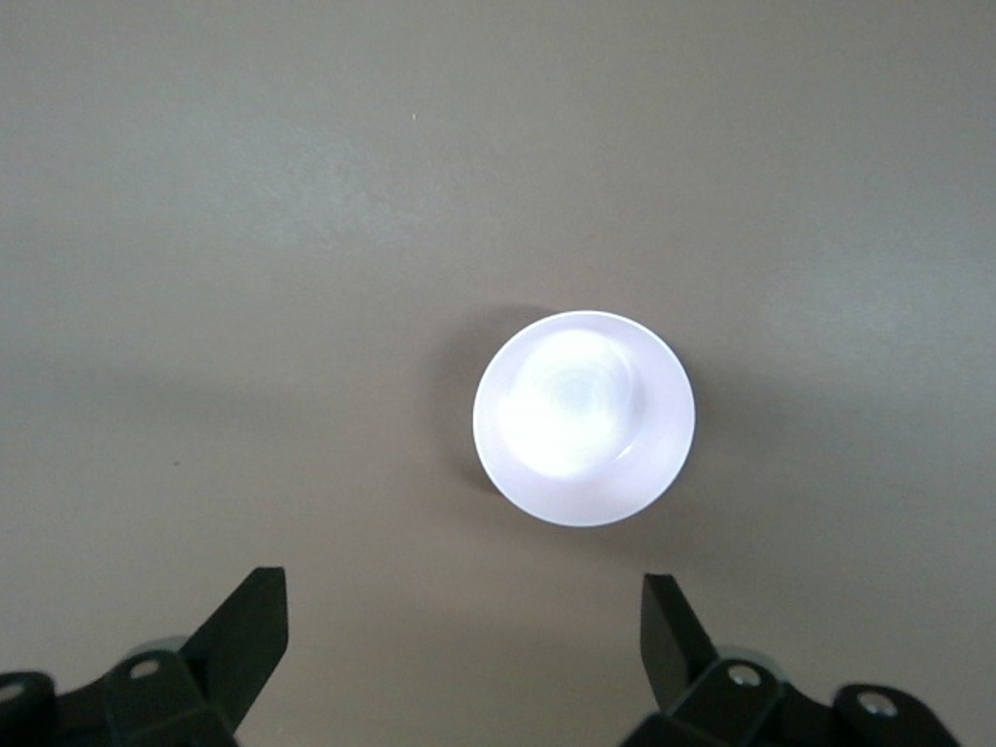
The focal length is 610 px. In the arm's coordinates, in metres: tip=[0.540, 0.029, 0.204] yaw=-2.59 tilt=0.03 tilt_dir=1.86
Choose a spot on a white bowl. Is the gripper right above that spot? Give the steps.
White bowl: pixel (582, 405)
Where the gripper would land: (487, 452)
Offset right in the image ≈ 0.057 m
Offset up in the image ≈ 0.022 m
Image right, in the arm's axes = (cos(yaw), sin(yaw)) = (cos(-2.59), sin(-2.59)) = (-0.852, -0.524)
Image up, in the arm's axes = (-sin(yaw), cos(yaw)) = (0.524, -0.852)
Move = offset right · image right + offset up · image up = 0.057 · (-0.852, -0.524) + 0.022 · (0.524, -0.852) = (-0.037, -0.049) m
New position = tip + move = (0.540, 0.029) + (-0.037, -0.049) = (0.503, -0.020) m
Distance to move = √((-0.037)² + (-0.049)²) = 0.061 m
Lined up (within 0.02 m)? 0.061 ≥ 0.02, so no
